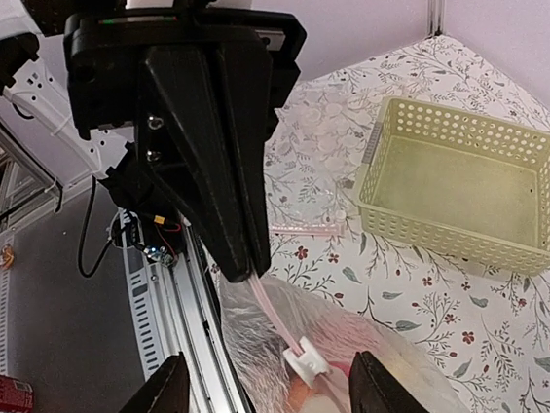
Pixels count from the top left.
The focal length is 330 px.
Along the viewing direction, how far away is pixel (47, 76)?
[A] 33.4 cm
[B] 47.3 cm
[A] 33.4 cm
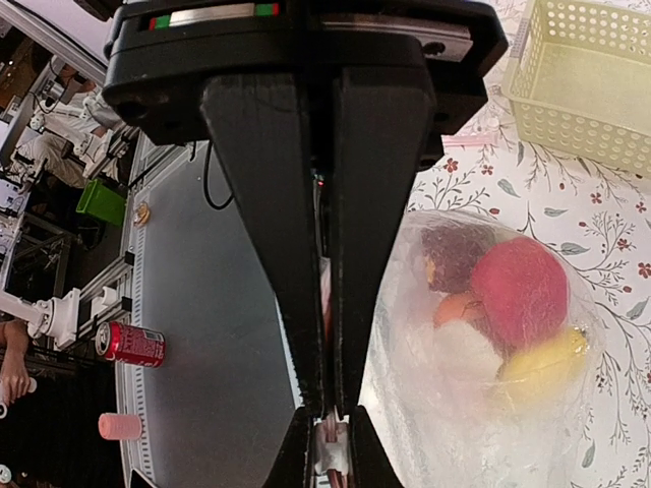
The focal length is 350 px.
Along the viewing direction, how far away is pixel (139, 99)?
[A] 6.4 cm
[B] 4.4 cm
[A] 6.4 cm
